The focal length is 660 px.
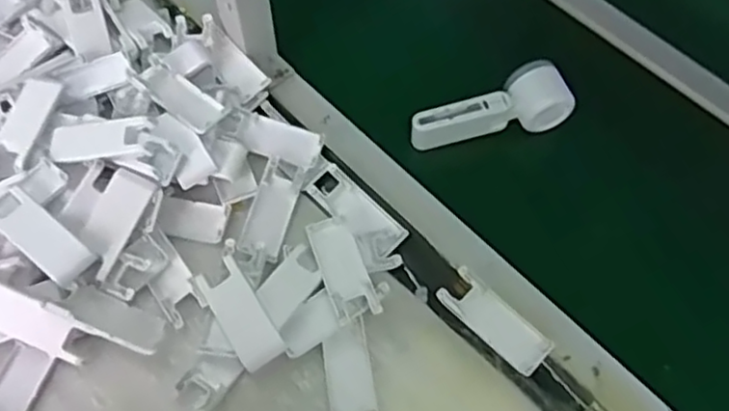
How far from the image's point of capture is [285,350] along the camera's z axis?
553 millimetres

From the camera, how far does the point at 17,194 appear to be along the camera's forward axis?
0.58 meters

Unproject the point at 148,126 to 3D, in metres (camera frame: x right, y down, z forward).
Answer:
(-0.200, -0.073, 0.610)

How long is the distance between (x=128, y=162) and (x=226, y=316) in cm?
16.8

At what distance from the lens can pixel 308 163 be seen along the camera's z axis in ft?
2.14

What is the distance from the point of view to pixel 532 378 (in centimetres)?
57.4

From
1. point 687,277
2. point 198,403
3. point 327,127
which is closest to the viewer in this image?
point 198,403

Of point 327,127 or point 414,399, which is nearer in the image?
point 414,399

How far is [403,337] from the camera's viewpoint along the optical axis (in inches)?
22.91

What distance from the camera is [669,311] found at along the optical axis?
761 millimetres

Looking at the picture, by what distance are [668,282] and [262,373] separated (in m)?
0.51

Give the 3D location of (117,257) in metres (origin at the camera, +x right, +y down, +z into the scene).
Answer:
(-0.219, 0.046, 0.585)

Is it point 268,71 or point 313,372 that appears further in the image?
point 268,71

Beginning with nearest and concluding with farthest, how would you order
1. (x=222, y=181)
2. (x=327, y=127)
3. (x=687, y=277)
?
(x=222, y=181) < (x=327, y=127) < (x=687, y=277)

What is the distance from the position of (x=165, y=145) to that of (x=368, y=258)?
214 millimetres

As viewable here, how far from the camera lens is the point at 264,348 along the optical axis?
21.77 inches

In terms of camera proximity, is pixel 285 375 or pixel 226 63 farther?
pixel 226 63

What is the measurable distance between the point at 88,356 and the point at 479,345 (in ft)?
1.12

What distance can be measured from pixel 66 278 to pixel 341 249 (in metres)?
0.24

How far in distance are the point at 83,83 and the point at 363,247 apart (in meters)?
0.33

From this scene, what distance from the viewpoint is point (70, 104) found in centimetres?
65.4

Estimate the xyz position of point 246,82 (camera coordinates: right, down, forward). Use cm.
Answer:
(-12.2, -12.7, 68.2)

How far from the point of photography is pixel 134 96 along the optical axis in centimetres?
64.8
